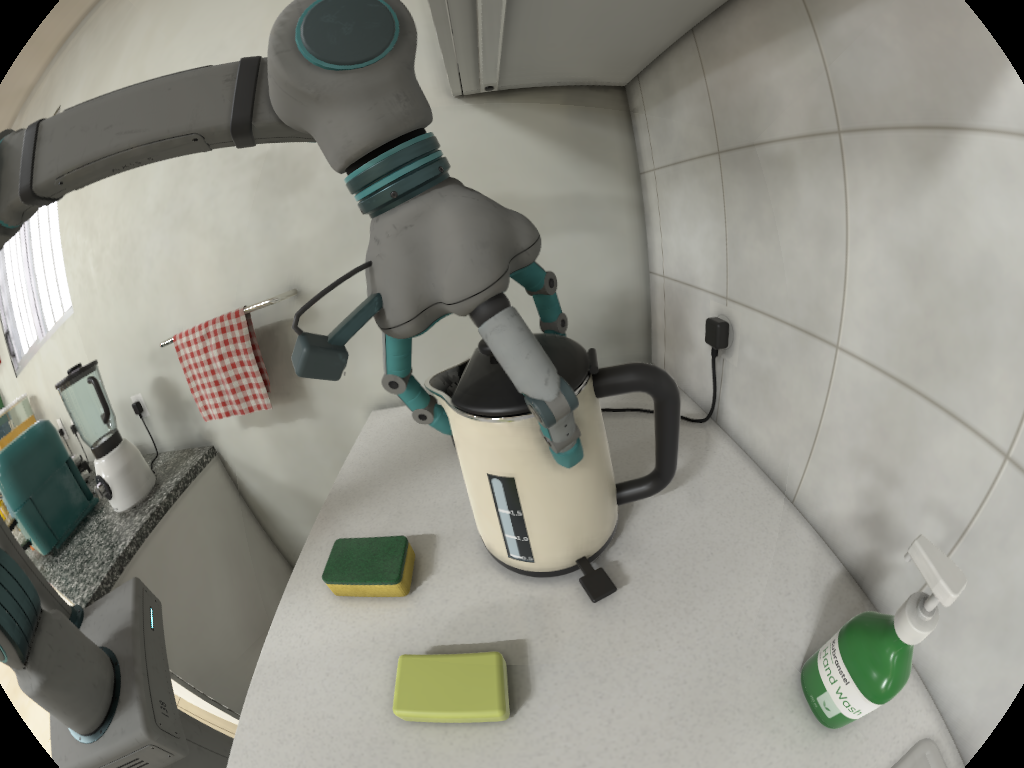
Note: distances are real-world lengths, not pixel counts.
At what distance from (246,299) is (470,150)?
0.561 m

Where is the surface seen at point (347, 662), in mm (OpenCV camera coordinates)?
(-156, 264, 241)

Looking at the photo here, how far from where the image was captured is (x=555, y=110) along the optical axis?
1.709 ft

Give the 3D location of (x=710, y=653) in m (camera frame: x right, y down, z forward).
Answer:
(0.167, 0.226, 0.207)

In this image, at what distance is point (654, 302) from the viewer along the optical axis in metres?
0.669

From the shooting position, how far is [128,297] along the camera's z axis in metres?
0.555

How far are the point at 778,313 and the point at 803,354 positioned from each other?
0.189 ft

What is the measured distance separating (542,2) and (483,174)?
0.350 meters

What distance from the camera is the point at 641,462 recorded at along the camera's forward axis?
46.0cm

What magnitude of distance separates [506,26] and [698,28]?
0.248 m

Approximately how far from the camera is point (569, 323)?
0.697 metres

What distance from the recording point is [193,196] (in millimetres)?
498

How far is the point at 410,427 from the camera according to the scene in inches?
25.47

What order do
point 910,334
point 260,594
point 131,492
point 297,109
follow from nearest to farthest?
1. point 297,109
2. point 910,334
3. point 131,492
4. point 260,594

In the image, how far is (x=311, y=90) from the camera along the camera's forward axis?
108 mm

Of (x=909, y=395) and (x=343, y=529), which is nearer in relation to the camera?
(x=909, y=395)

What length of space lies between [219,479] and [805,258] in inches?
51.01

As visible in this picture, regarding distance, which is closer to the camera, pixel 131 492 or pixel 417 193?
pixel 417 193

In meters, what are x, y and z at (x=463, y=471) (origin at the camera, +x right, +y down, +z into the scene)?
(-0.043, 0.077, 0.306)

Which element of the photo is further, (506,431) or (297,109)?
(506,431)

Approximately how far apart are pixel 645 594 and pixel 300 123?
45.0cm

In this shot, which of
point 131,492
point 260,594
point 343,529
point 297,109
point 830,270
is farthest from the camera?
point 260,594

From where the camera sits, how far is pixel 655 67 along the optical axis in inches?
14.99
